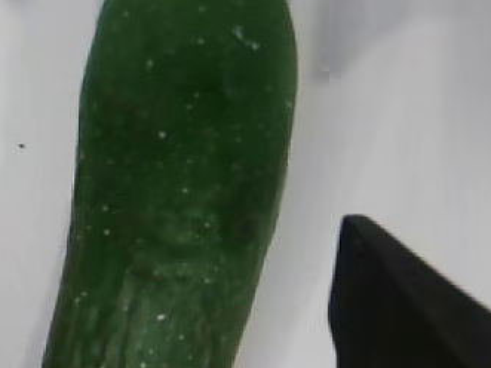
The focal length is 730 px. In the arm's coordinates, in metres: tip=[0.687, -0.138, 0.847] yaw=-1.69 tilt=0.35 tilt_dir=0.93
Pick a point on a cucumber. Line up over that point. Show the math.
Cucumber: at (177, 232)
Going straight down, the gripper lands at: (159, 231)
Gap right in the image ≈ 0.003 m
Gap up in the image ≈ 0.000 m
Image right, in the arm's axes = (cos(yaw), sin(yaw)) = (cos(-1.69), sin(-1.69)) = (-0.119, -0.993)
Image up, in the arm's axes = (-sin(yaw), cos(yaw)) = (0.993, -0.119)
Move = gap right × image right + gap up × image up = 0.003 × (-0.119, -0.993) + 0.000 × (0.993, -0.119) = (0.000, -0.003) m
Target = tip + move = (0.687, -0.138) + (0.000, -0.003) = (0.687, -0.141) m
Length of the move = √(0.000² + (-0.003)²) = 0.003 m
Already lined up (within 0.02 m)? 0.003 < 0.02, so yes
